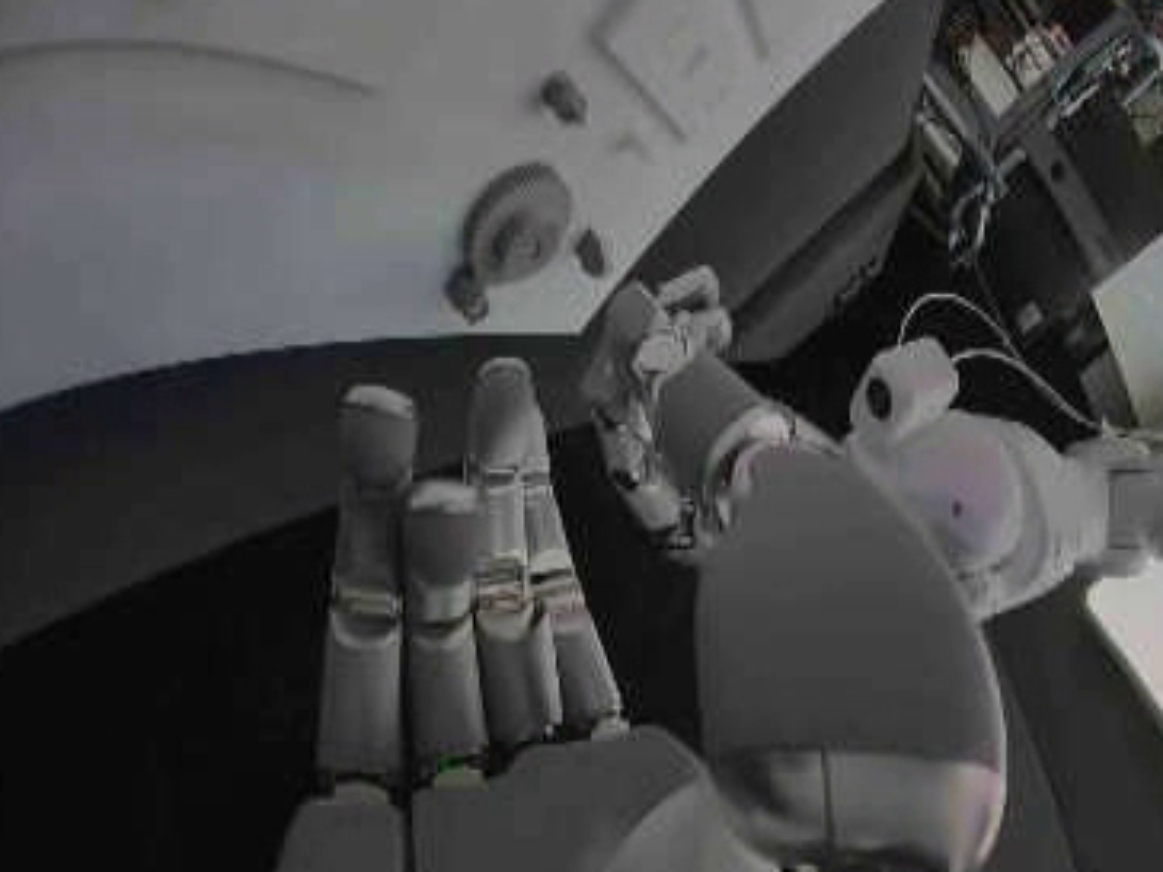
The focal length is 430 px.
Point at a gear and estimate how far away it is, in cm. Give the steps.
Pixel: (516, 218)
Endpoints: (468, 262), (568, 187)
Apparent size = √((568 - 468)² + (262 - 187)²) = 125 px
True size ≈ 5.8 cm
Depth = focal length × true size / apparent size = 430 × 5.8 / 125 = 20.0 cm
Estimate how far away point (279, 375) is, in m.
0.170
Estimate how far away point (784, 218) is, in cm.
47.7
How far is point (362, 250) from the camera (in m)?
0.153
